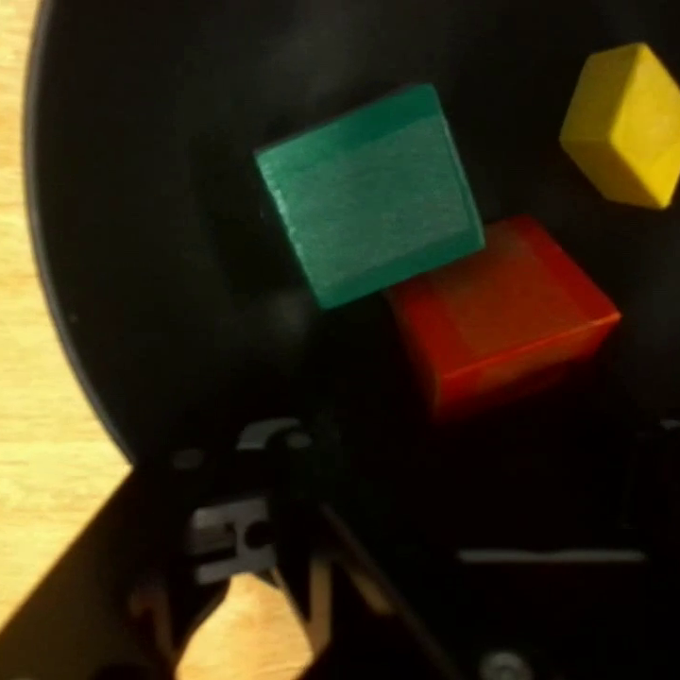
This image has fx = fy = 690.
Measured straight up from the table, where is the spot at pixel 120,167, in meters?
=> 0.043 metres
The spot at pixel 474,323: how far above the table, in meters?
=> 0.041 metres
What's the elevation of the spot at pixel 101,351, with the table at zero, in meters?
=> 0.061 metres
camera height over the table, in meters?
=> 0.181 metres
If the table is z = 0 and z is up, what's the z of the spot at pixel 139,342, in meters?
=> 0.051 metres
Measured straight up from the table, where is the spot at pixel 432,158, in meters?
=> 0.045 metres
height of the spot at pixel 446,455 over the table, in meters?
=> 0.037 metres
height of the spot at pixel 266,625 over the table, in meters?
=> 0.000 metres
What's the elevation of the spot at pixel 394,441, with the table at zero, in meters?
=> 0.032 metres
